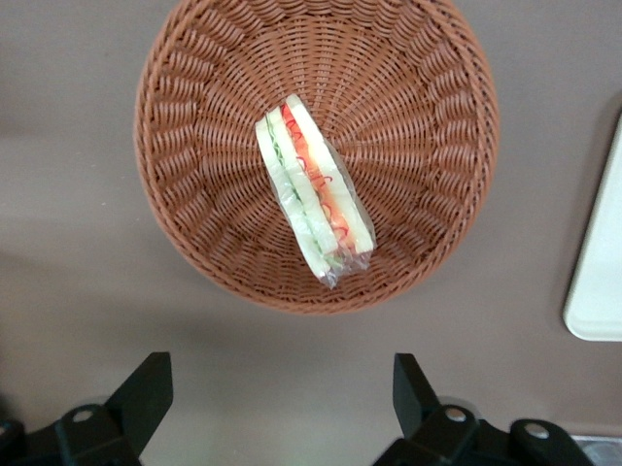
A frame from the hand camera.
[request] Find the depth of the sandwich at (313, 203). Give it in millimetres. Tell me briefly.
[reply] Roughly 273 mm from the viewpoint.
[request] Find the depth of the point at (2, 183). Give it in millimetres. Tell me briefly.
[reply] Roughly 372 mm from the viewpoint.
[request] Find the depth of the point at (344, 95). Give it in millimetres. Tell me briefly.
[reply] Roughly 325 mm from the viewpoint.
